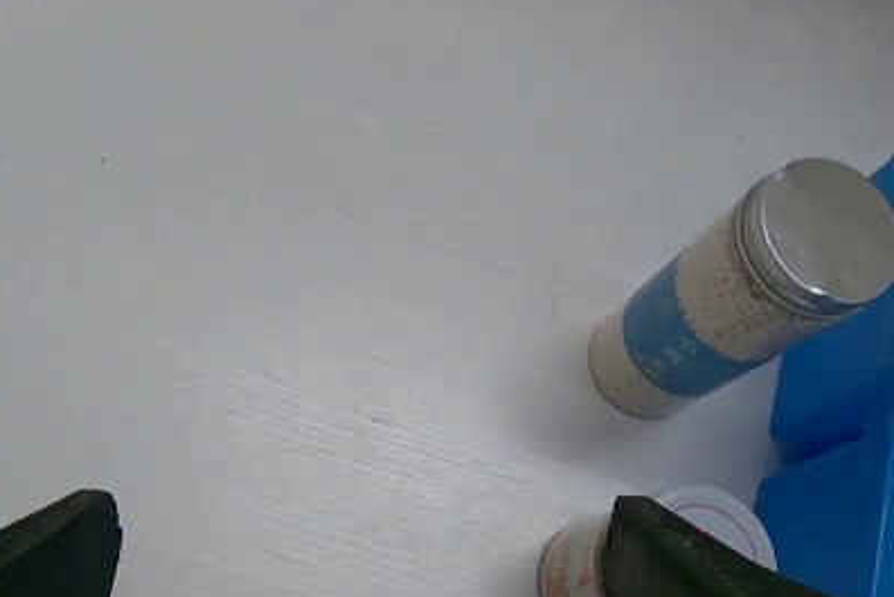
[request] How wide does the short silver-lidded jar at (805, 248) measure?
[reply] 5 cm
